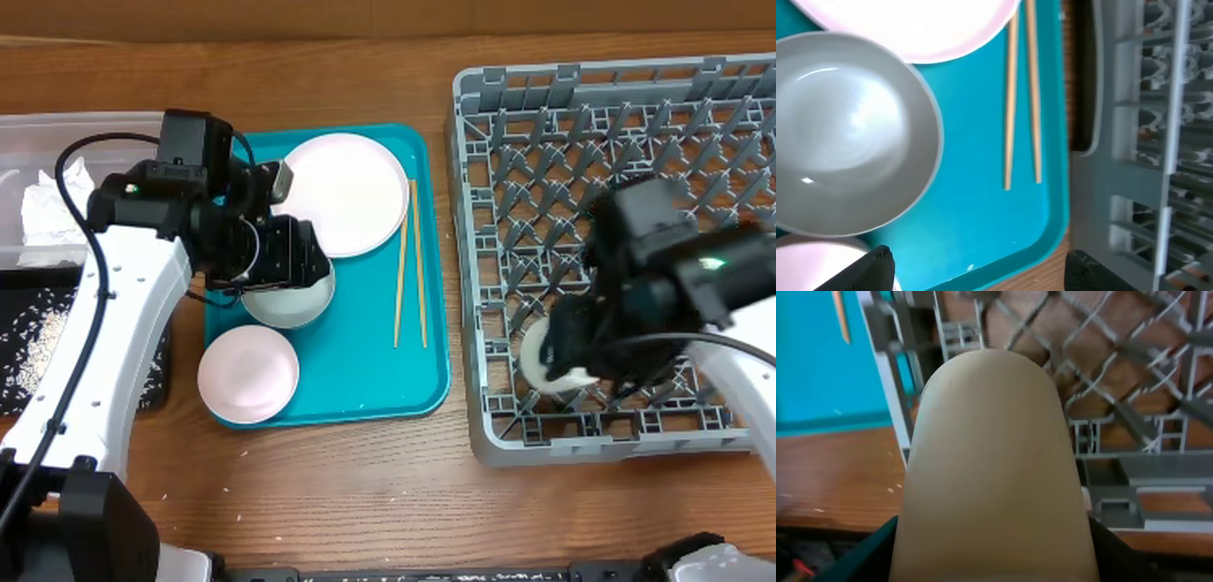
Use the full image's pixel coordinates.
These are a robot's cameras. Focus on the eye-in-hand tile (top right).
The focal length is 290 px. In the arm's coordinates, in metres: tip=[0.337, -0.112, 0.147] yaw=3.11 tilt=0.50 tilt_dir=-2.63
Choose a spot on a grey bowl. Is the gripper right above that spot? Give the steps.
Grey bowl: at (825, 132)
Spot straight below the gripper: (902, 168)
Gap right in the picture ≈ -0.051 m
Gap up in the picture ≈ 0.028 m
Picture right, in the arm's axes = (cos(yaw), sin(yaw)) = (cos(3.11), sin(3.11)) = (-1.000, 0.032)
Picture up, in the arm's axes = (-sin(yaw), cos(yaw)) = (-0.032, -1.000)
Move = gap right × picture right + gap up × picture up = -0.051 × (-1.000, 0.032) + 0.028 × (-0.032, -1.000) = (0.050, -0.030) m
New position = tip + move = (0.337, -0.112) + (0.050, -0.030) = (0.387, -0.142) m
Distance to move = √(0.050² + (-0.030)²) = 0.058 m
Lined up (within 0.02 m)? 0.058 ≥ 0.02, so no
